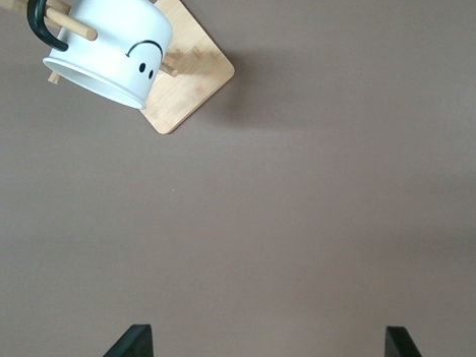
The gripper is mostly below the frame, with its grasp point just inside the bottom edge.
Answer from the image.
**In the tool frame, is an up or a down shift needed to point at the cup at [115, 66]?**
up

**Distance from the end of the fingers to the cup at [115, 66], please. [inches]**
11.2 inches

